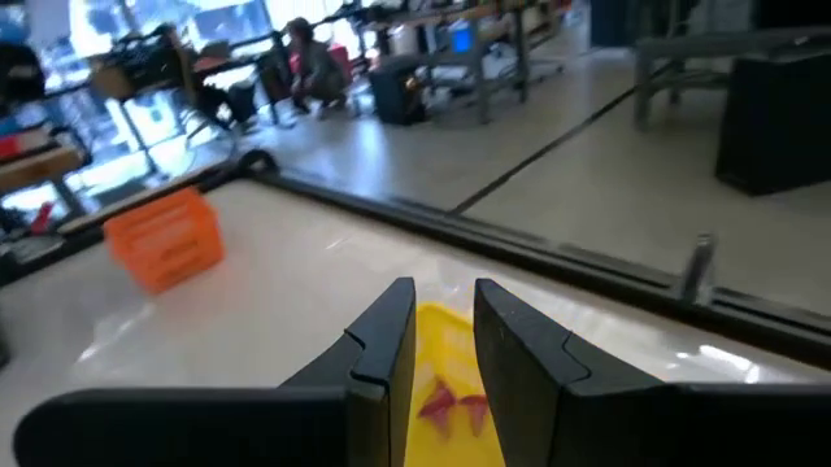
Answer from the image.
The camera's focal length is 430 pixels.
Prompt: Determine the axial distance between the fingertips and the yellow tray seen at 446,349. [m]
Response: Around 0.139 m.

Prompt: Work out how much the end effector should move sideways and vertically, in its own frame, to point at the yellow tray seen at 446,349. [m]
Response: 0.011 m to the right, 0.116 m down.

